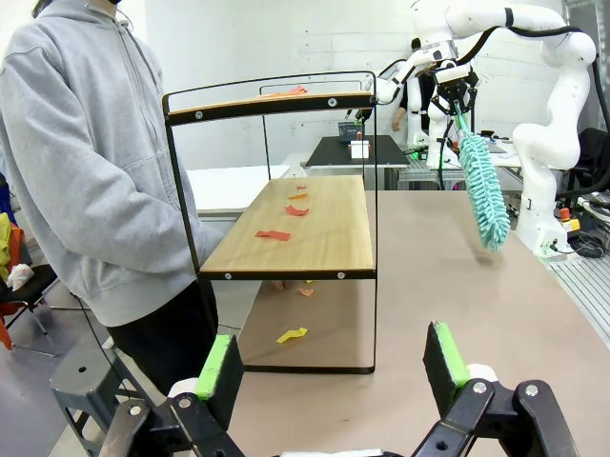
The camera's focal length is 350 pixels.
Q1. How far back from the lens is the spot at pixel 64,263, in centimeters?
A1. around 44.1 cm

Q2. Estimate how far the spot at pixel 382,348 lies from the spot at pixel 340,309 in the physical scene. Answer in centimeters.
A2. around 11.5 cm

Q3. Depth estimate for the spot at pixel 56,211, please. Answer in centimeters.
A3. around 36.3 cm

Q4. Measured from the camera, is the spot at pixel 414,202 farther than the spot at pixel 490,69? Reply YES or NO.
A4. NO

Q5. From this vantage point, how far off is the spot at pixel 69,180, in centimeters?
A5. around 35.7 cm

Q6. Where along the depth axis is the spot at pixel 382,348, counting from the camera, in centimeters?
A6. around 46.7 cm

